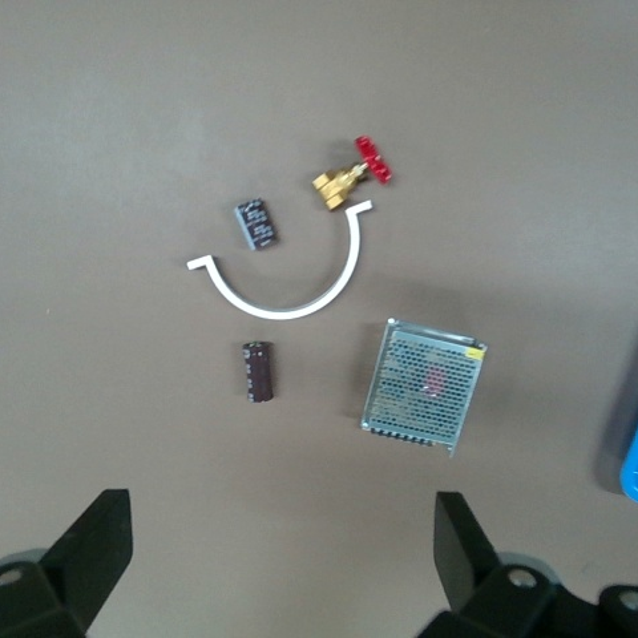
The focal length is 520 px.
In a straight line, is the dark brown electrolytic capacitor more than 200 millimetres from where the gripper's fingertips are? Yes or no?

Yes.

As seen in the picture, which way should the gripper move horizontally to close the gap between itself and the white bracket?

left

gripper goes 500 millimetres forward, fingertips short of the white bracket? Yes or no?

No.

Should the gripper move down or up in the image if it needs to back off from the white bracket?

down

